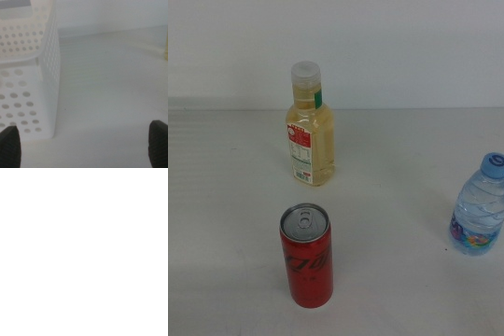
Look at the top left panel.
the dustbin at pixel column 24, row 70 distance from fingertips = 134 mm
